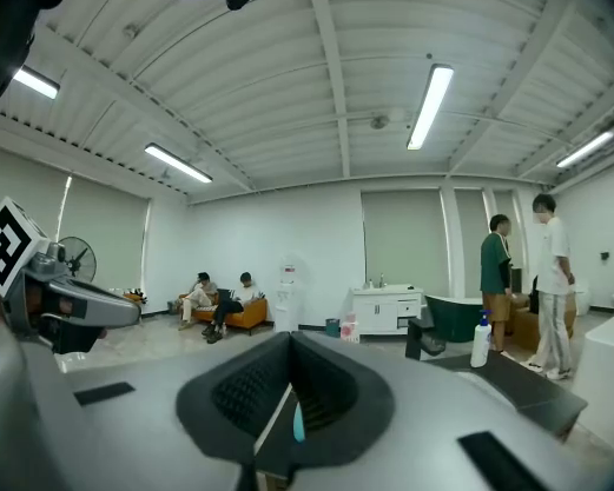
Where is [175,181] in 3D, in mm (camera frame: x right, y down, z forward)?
(-2765, -1365, 3086)

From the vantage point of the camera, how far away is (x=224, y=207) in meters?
3.624

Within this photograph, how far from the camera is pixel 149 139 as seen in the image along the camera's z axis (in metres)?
1.746

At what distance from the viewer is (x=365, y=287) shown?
9.119 ft

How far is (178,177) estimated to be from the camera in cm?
292.3

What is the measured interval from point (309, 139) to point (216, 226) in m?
2.654

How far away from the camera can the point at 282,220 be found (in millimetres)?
3292

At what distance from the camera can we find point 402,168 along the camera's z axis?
8.835 feet

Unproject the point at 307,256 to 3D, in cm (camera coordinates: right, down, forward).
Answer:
(0.1, 18.5, 310.3)

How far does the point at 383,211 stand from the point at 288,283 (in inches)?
80.52

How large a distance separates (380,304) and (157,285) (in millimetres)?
4216

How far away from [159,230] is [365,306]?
424.8 cm

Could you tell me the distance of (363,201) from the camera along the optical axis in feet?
10.074

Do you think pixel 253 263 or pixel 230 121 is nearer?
pixel 230 121

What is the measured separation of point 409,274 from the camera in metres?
2.759

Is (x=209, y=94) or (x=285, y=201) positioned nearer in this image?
(x=209, y=94)

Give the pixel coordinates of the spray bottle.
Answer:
(298,422)

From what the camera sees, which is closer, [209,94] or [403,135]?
[209,94]
